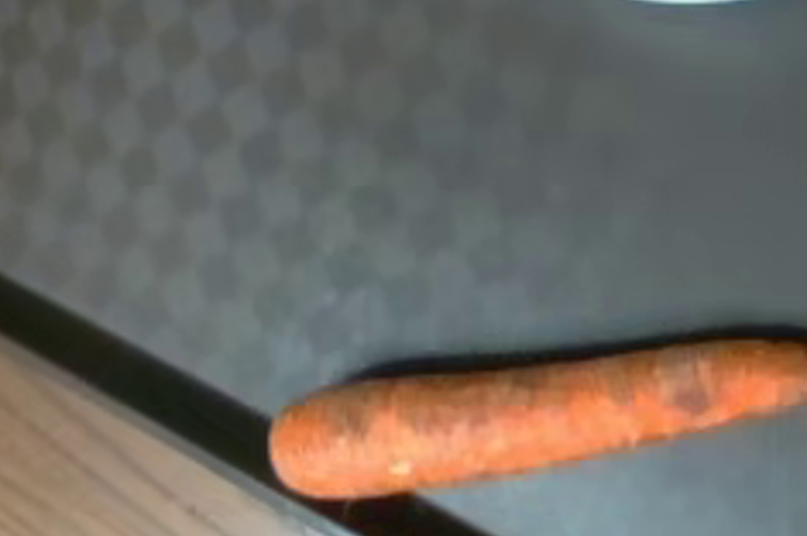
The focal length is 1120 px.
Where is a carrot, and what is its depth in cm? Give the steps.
Location: (393, 434)
Opposite edges: (547, 365), (559, 460)
Apparent size = sqrt((559 - 547)^2 + (460 - 365)^2) = 96 px
Physical size: about 2.2 cm
Depth = focal length * physical size / apparent size = 1120 * 2.2 / 96 = 25.7 cm
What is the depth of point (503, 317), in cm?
27.7
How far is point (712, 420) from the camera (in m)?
0.246
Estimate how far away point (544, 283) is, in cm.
27.2
